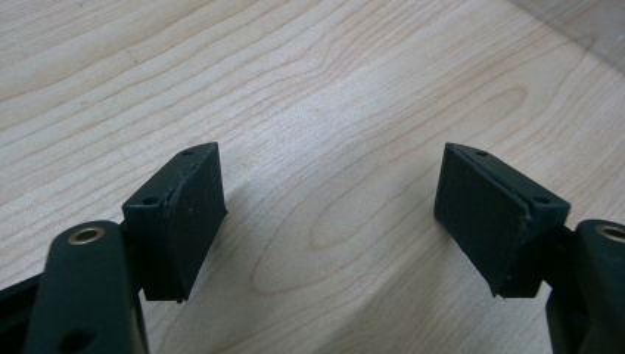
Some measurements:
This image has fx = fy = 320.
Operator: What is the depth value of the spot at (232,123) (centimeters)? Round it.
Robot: ~12 centimetres
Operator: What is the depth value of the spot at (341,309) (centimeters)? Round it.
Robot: ~9 centimetres
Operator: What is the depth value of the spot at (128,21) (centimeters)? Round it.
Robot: ~14 centimetres
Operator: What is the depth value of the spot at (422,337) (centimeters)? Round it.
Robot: ~9 centimetres
